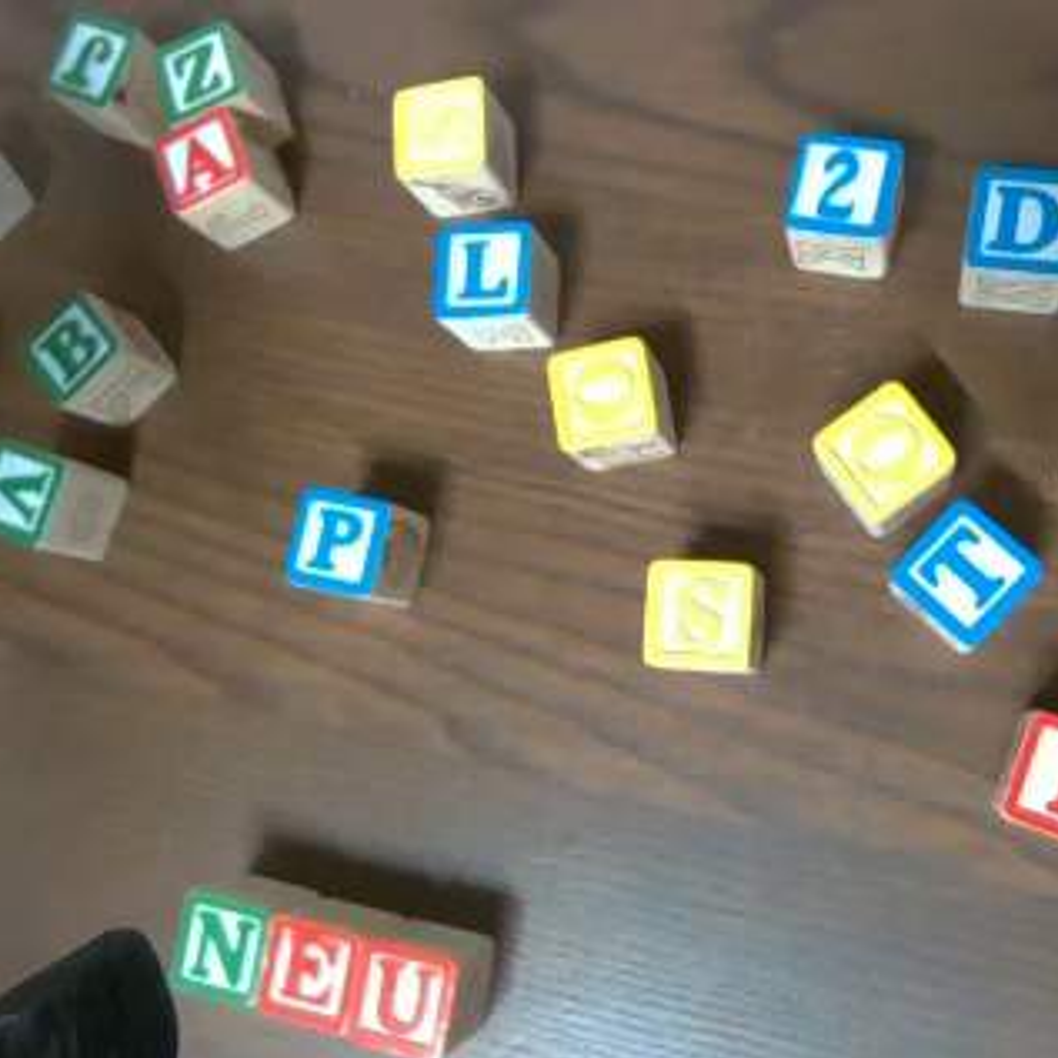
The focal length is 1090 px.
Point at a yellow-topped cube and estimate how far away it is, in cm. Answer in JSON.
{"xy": [886, 455], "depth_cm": 29.9}
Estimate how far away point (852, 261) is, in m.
0.32
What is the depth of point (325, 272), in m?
0.37
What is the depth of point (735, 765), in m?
0.33
